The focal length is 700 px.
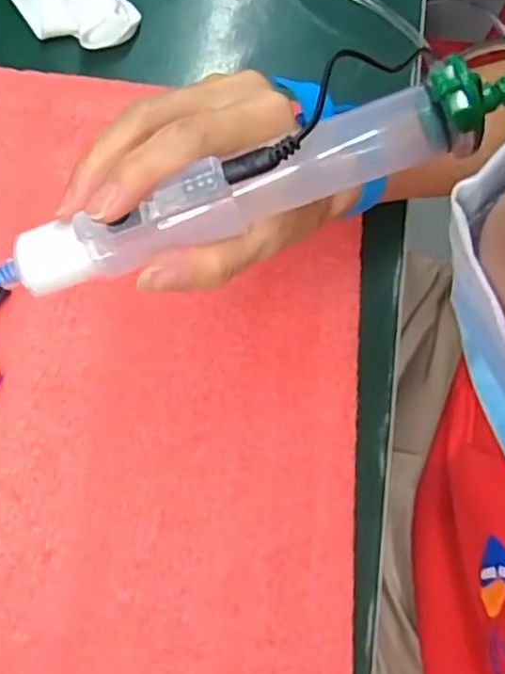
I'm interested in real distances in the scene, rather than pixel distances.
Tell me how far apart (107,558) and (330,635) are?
105 millimetres

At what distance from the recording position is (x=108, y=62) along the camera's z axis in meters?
0.385

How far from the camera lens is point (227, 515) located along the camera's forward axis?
352 millimetres

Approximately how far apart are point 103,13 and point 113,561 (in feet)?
0.929

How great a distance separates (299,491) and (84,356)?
12.3 cm

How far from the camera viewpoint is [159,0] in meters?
0.397

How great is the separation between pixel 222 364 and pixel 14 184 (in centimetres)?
14.6

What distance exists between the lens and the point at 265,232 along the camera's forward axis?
25.2 cm

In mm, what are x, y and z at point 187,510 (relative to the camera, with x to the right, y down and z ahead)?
(-30, 76, 351)

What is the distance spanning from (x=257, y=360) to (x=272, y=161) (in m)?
0.158

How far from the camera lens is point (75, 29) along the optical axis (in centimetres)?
38.0

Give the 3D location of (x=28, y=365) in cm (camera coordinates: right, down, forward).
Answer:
(-11.0, 1.1, 35.2)

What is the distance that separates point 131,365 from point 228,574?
10.4cm

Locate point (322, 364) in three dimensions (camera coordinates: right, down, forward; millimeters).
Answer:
(35, 11, 366)

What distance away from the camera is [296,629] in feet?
1.138

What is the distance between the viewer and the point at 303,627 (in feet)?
1.140

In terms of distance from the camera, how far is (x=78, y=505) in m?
0.346

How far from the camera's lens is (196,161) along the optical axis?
0.222 m
